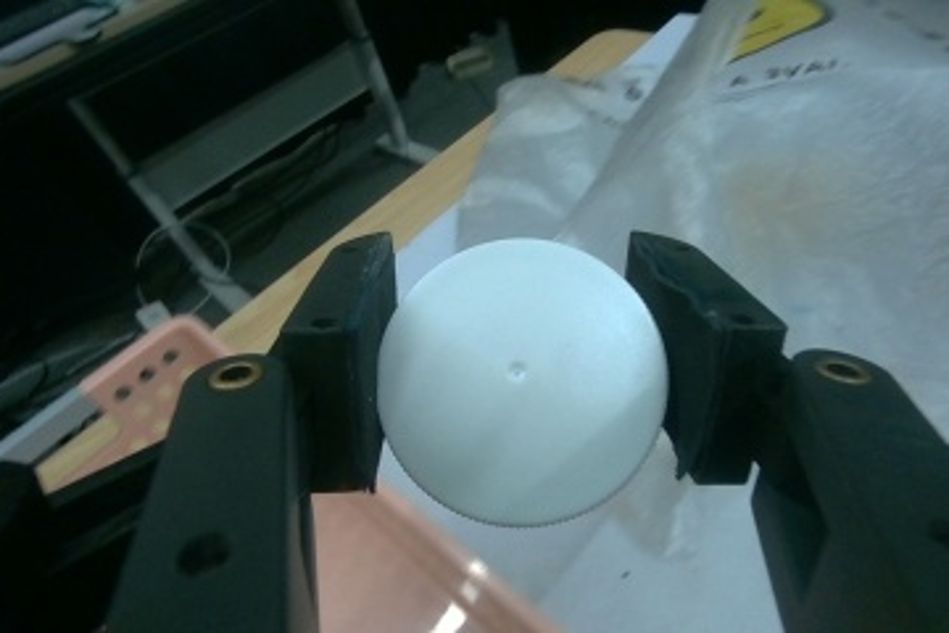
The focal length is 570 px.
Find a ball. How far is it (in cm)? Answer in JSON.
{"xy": [520, 383], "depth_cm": 8.7}
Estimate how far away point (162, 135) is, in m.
1.434
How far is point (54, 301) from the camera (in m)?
1.523
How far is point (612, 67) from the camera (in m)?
0.594
